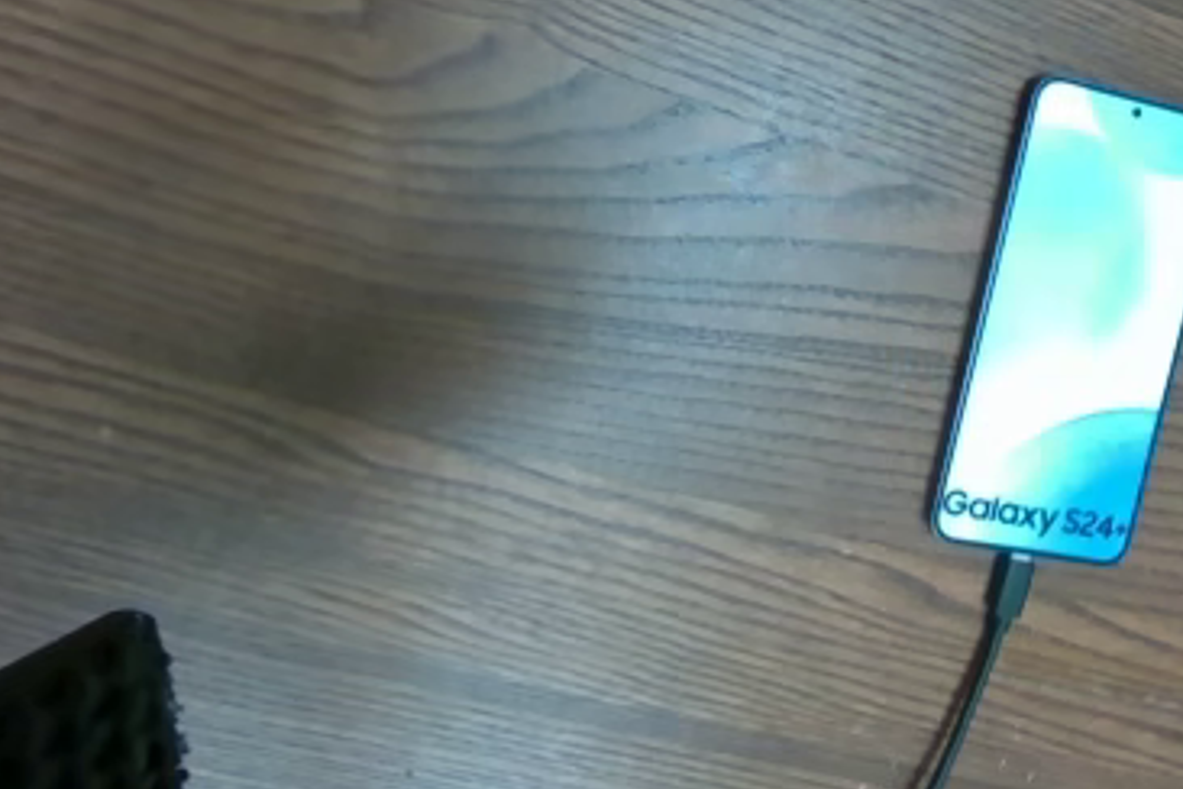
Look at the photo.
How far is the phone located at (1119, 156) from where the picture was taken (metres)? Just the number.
0.341

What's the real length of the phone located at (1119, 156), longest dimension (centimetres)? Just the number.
15.5

